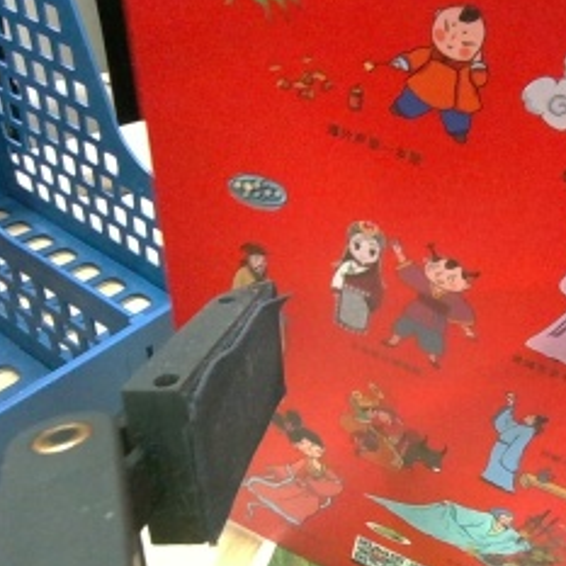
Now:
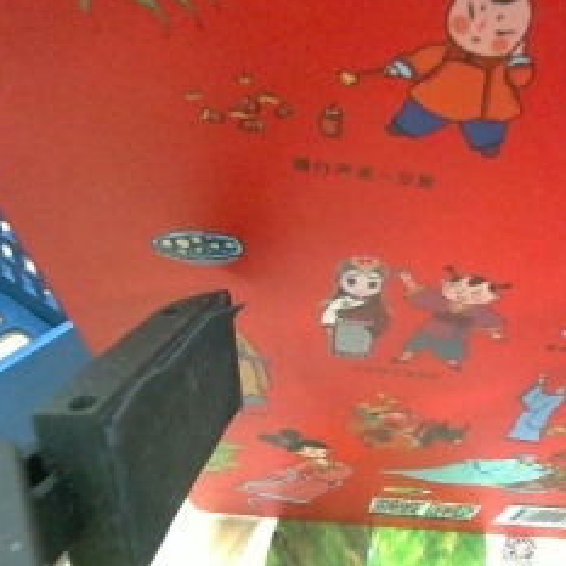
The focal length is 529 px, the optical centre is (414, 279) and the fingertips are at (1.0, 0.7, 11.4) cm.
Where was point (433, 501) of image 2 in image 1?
[412, 560]
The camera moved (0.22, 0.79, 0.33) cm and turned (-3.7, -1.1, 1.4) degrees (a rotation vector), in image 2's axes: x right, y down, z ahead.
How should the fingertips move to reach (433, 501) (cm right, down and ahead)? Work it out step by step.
Match in image 1: (412, 560)
Lens distortion: small, but the shift is too small to rely on once the turn is undone
Depth by eye ~ 20.4 cm
Right of the camera = (x - centre x) * depth / focal length = (433 - 414) * 20.4 / 529 = 0.7 cm
Down from the camera = (y - centre y) * depth / focal length = (501 - 279) * 20.4 / 529 = 8.6 cm
Offset = (right, down, depth) - fingertips = (0.7, 8.6, 20.4) - (1.0, 0.7, 11.4) = (-0.3, 7.9, 9.0) cm
Is that point where the fingertips would close? no
